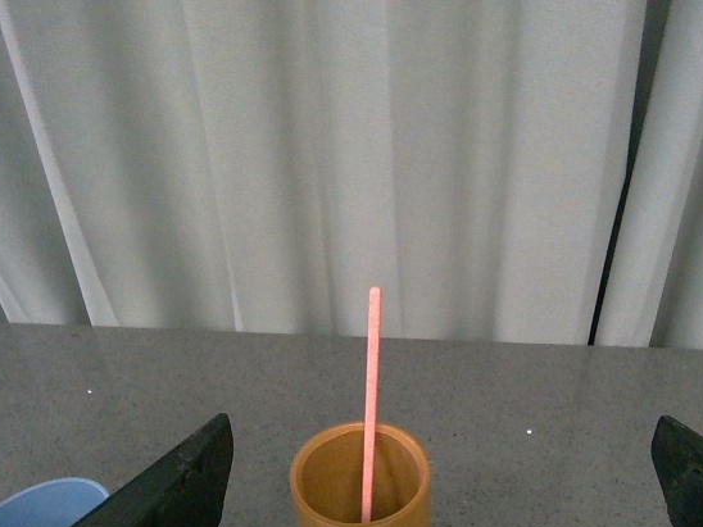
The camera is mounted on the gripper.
What is the distance that the fingertips are from the blue cup in millimetres? -> 323
